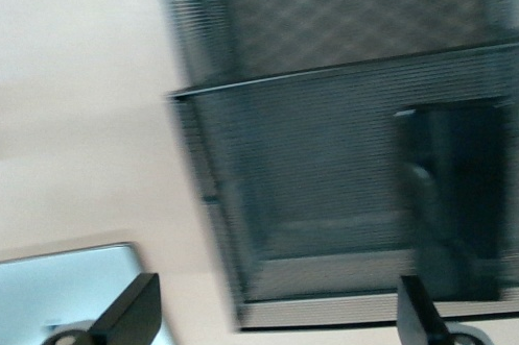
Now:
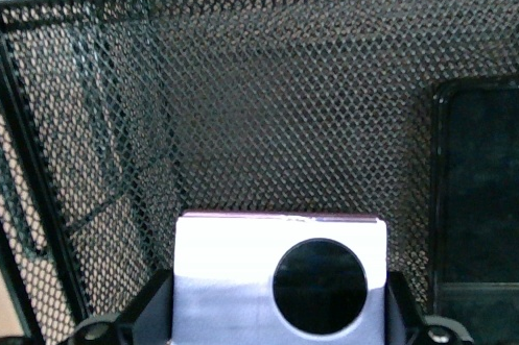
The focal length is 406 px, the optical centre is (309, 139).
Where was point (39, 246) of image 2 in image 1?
[207, 192]
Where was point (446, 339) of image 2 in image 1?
on the gripper
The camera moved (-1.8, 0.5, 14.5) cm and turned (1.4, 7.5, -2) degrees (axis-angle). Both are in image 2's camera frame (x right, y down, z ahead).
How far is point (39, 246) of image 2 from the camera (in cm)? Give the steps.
Same point in image 1: (207, 192)
Lens distortion: small
Corrected for the turn = (207, 192) rotated by (-1.4, -7.5, 2) degrees = (146, 200)
Parallax in x = 146 − 39 = 107 px
Pixels from centre = 146 − 309 = -163 px
Depth = (focal length × move right − pixels from centre × move ahead) / parallax = (406 × (-1.8) − (-163) × 14.5) / 107 = (-730.8 − (-2363.5)) / 107 = 1632.7 / 107 = 15.3 cm
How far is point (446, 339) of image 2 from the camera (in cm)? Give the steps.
Same point in image 1: it moves with the camera, so can't triangulate
Depth by eye ≈ 10.5 cm
